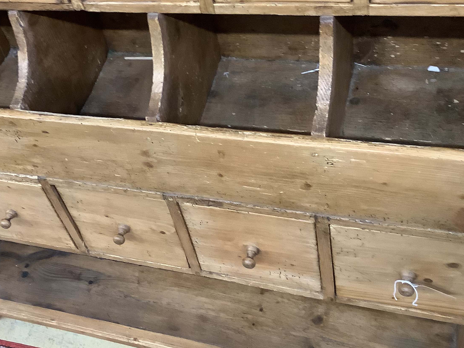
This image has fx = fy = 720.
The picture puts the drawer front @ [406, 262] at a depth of 88.2 centimeters.
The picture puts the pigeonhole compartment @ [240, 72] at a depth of 116.7 centimeters.
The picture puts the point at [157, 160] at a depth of 89.7 centimeters.
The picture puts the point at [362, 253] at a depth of 90.1 centimeters.
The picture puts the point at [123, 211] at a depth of 102.5 centimeters.
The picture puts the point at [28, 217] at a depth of 112.5 centimeters.
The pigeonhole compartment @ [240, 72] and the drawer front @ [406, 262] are 41.4 centimeters apart.
